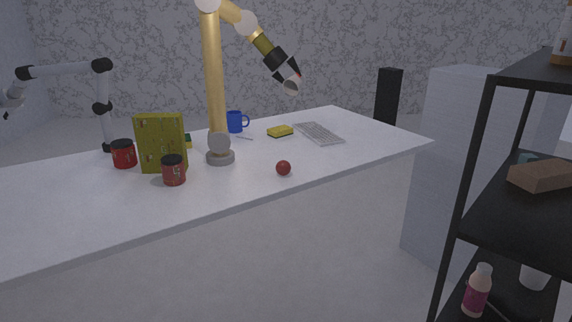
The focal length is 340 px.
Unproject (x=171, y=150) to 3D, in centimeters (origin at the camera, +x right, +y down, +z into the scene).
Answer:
(-40.8, -3.8, 122.2)

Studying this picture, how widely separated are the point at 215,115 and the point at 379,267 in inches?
59.48

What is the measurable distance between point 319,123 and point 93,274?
165.5cm

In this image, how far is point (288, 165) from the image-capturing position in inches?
48.01

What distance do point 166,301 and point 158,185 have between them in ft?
3.440

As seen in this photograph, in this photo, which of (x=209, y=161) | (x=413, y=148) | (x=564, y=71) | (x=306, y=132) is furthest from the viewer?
(x=306, y=132)

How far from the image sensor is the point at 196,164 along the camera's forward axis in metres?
1.329

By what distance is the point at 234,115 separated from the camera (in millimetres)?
1610

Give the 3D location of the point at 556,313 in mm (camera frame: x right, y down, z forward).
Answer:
(1468, 828, 1848)

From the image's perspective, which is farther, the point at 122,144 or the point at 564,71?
the point at 122,144

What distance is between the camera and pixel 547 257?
561mm

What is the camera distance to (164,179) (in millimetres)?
1160

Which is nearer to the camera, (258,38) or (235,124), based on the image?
(258,38)

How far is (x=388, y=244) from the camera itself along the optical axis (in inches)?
93.61

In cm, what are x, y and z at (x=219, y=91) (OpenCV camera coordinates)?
(-23.5, -25.0, 122.1)

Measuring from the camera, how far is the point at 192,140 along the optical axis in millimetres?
1566

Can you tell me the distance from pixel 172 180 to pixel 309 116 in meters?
0.965

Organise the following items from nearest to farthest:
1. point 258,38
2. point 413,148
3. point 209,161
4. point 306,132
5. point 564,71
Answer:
point 564,71 < point 258,38 < point 209,161 < point 413,148 < point 306,132

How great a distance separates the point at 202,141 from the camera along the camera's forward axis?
1552 mm

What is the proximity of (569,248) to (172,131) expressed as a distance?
1101mm

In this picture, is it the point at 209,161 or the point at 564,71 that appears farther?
the point at 209,161

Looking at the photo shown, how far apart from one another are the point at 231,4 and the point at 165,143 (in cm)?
53.0

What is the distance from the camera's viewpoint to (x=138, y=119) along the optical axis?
3.829ft
